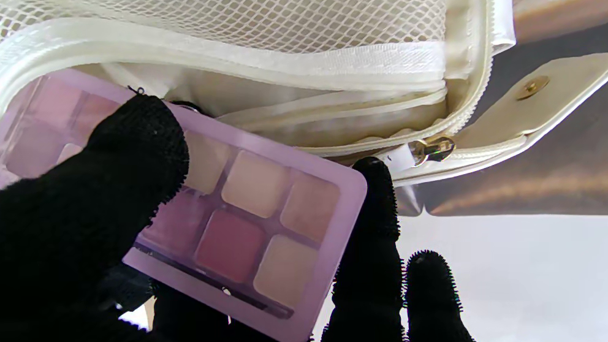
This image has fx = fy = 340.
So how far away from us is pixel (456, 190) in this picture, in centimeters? 42.1 cm
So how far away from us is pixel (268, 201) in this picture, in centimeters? 10.5 cm
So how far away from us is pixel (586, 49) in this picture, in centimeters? 34.6 cm
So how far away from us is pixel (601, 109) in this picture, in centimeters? 33.7 cm
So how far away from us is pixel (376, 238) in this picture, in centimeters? 11.9 cm
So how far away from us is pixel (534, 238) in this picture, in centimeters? 36.9 cm
